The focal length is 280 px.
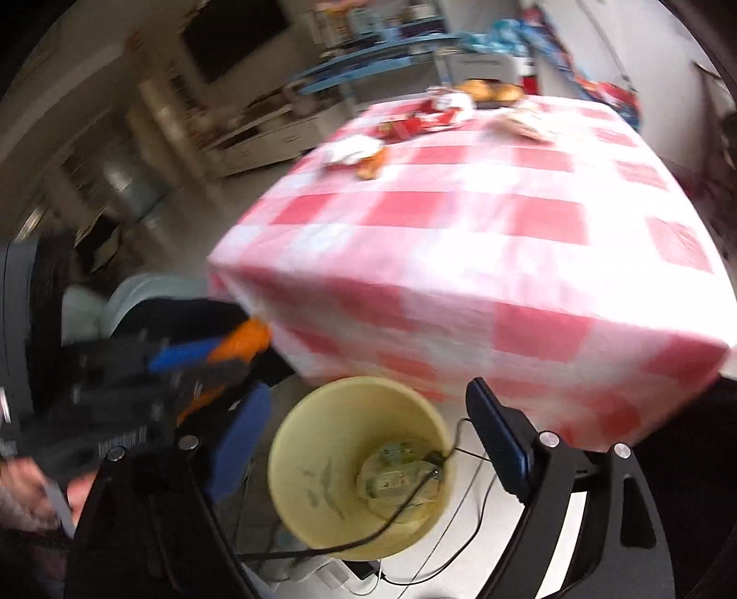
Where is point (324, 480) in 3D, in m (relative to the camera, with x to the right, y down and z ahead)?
(-0.068, 0.263, 0.378)

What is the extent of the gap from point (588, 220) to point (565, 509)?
189 millimetres

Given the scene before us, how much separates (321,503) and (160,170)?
15.709 ft

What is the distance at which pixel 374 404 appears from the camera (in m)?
0.40

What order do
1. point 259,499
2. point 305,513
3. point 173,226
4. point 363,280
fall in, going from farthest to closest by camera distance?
point 173,226
point 259,499
point 305,513
point 363,280

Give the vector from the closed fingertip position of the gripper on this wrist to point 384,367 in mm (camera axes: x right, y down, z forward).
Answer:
(18, 30, 201)

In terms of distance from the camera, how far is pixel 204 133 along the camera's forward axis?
1.92 meters

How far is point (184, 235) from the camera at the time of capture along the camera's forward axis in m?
1.79

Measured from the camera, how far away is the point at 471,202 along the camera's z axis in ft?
0.65

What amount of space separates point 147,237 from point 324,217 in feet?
11.06

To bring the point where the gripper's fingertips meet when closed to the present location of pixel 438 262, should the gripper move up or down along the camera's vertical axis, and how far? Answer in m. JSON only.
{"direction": "up", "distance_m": 0.066}

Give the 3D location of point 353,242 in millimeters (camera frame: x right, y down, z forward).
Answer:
(-12, -52, 211)

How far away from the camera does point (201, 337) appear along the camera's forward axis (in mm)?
288

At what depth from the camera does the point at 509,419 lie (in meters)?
0.08

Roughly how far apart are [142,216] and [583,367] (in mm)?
5147

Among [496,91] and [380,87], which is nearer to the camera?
[496,91]

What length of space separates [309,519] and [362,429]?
0.20 m

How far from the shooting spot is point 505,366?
0.20 meters

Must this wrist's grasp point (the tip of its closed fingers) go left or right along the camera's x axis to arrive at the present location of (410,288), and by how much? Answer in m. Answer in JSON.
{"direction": "right", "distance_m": 0.024}

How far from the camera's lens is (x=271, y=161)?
5.912 feet

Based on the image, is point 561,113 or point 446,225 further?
point 561,113

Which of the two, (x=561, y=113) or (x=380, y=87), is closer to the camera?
(x=561, y=113)

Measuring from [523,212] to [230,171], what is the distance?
2.68m

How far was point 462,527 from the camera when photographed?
37.2 centimetres

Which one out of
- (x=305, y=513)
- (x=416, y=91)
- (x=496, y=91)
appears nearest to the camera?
(x=305, y=513)

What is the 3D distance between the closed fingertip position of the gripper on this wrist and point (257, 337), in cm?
8.6

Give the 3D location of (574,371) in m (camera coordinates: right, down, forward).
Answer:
(0.151, 0.045, 0.164)
